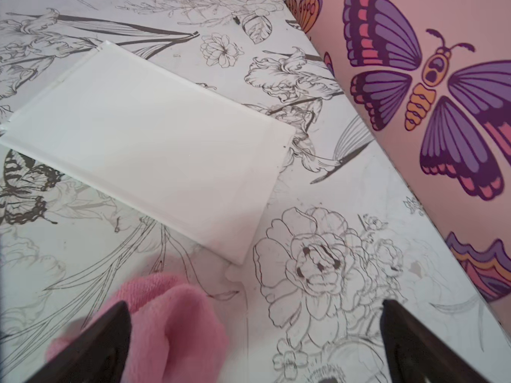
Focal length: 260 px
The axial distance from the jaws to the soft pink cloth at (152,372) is 10 millimeters.
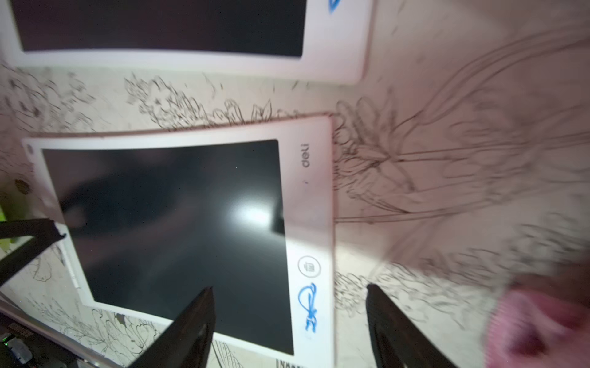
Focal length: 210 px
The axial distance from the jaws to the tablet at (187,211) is 59 millimeters.
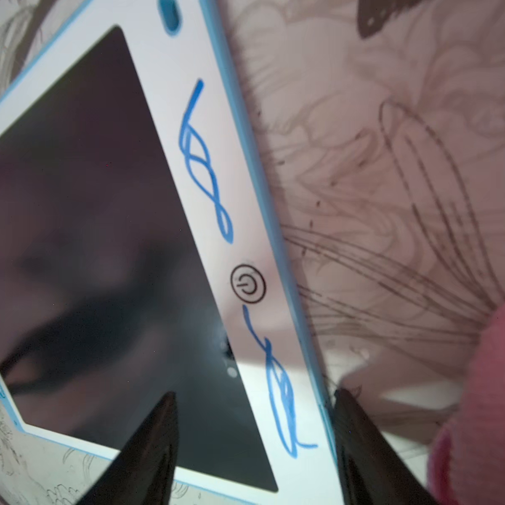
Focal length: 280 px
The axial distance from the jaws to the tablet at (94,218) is 49 millimeters.
